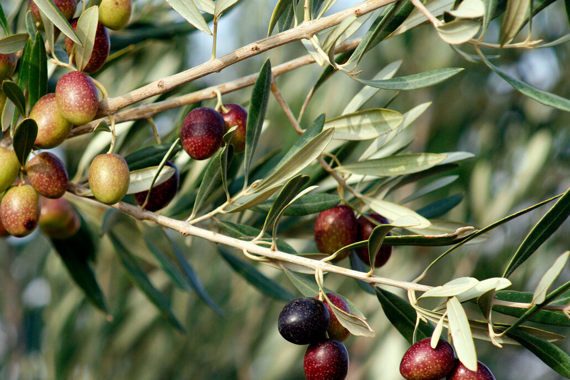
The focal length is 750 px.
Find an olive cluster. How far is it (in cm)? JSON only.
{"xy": [318, 339], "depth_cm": 24.9}
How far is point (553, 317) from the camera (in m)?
0.228
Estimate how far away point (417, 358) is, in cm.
22.7
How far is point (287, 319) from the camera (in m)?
0.243
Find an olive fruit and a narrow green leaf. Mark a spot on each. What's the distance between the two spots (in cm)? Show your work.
Olive fruit: pixel (335, 230), depth ≈ 29.7 cm
Narrow green leaf: pixel (256, 114), depth ≈ 26.8 cm
Gap across the image ≈ 5.3 cm
Depth gap = 29.7 - 26.8 = 2.9 cm
Straight-line distance = √(gap across the image² + depth gap²) = √(5.3² + 2.9²) = 6.0 cm
